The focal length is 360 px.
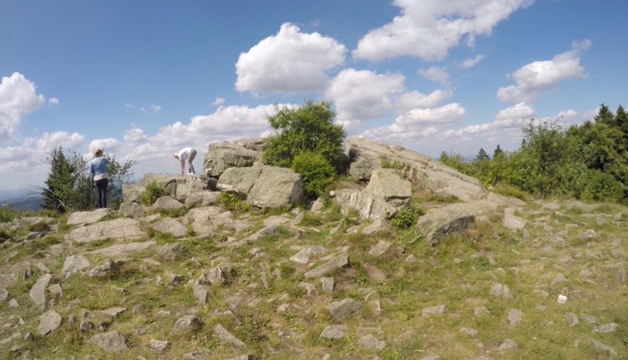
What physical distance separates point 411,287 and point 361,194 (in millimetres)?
5488

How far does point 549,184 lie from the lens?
2272cm

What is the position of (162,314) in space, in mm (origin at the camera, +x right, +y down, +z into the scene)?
(-3336, 2950, 8008)

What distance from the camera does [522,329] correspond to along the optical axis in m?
6.96

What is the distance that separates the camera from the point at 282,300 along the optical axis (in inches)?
332

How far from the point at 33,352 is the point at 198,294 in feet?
10.4

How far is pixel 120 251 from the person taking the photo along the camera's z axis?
39.7 ft

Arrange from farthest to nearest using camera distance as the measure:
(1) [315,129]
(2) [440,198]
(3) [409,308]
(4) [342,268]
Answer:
(1) [315,129] > (2) [440,198] > (4) [342,268] > (3) [409,308]

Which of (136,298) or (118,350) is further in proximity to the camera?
(136,298)

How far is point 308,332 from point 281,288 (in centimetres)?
186

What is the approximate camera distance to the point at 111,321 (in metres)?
7.84

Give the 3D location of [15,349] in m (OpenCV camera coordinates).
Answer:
(-5.73, 3.26, 7.00)

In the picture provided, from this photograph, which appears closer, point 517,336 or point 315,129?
point 517,336

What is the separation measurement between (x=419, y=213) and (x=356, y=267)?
4.81 metres

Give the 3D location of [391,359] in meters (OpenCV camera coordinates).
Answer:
(1.36, 3.16, 6.41)

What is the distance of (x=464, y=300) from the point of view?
26.7 feet

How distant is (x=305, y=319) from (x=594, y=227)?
35.2 ft

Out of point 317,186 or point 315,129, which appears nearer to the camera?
point 317,186

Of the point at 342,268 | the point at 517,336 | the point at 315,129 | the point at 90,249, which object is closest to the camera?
the point at 517,336

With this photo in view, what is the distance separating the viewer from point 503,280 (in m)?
8.96

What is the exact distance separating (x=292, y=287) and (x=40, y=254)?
30.9 feet

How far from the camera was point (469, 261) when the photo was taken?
32.7ft

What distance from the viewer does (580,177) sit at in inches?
1016
